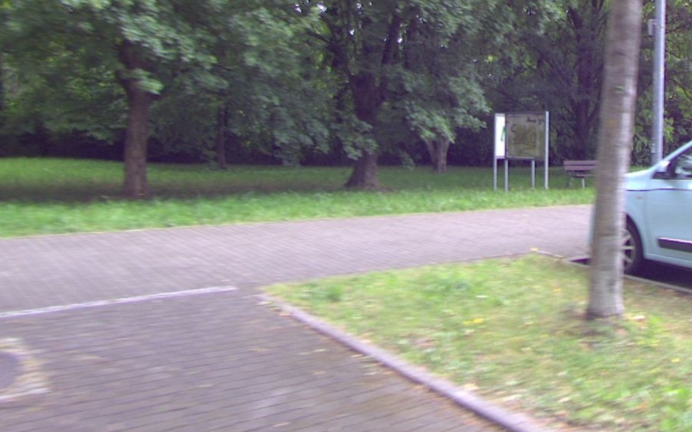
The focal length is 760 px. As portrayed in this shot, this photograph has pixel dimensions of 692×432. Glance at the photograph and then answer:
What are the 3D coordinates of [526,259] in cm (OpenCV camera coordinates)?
(181, 42, 747)

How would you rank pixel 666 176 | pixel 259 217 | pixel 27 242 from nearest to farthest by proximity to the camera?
pixel 666 176, pixel 27 242, pixel 259 217

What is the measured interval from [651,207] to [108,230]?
577 cm

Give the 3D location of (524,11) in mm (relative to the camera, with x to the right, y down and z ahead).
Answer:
(3705, -4080, 15182)

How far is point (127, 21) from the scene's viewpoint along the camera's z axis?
35.8 feet

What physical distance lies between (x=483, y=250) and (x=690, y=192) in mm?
2237

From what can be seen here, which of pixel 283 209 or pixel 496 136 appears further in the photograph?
pixel 496 136

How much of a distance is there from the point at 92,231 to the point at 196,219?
141cm

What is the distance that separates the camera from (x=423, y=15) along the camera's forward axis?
12.3 meters

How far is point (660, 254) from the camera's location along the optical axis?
6.91 m

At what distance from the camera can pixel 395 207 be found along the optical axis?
11320mm

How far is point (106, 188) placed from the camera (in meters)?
17.7

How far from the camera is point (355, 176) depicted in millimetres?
17445

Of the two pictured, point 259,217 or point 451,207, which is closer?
point 259,217

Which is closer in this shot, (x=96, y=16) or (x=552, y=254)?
(x=552, y=254)

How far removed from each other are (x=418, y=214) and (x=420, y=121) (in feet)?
16.9

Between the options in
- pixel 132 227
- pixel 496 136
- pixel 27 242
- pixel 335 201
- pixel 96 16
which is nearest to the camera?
pixel 27 242

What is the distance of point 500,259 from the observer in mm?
7468

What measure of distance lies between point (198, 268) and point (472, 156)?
30.4 metres

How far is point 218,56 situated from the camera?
45.1 feet

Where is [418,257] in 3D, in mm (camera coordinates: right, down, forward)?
(733, 392, 7559)

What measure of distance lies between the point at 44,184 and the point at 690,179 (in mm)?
15191

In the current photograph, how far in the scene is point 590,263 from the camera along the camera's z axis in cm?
787
